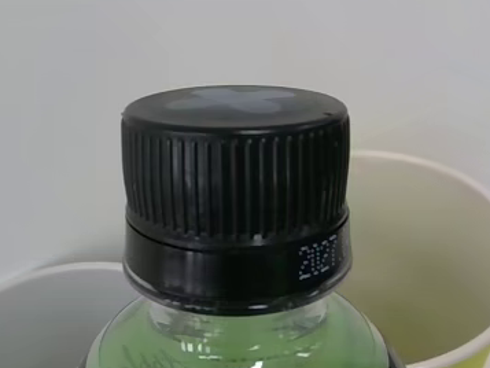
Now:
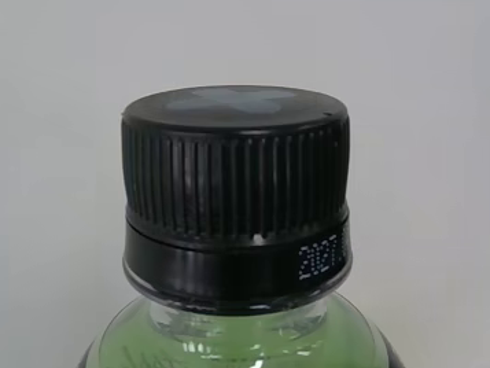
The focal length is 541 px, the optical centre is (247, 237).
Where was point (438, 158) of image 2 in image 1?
out of view
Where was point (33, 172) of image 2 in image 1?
out of view
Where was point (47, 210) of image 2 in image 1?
out of view
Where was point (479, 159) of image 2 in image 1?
out of view
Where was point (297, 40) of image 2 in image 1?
out of view
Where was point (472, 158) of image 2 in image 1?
out of view
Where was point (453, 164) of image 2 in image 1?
out of view
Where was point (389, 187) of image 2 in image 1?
out of view
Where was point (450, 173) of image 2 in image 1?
out of view
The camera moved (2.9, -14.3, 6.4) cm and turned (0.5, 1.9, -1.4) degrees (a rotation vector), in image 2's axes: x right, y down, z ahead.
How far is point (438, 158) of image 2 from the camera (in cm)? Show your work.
Match in image 1: out of view, so can't triangulate
Depth ≈ 34.0 cm
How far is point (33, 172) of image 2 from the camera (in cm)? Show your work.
Match in image 1: out of view, so can't triangulate
Depth ≈ 22.5 cm
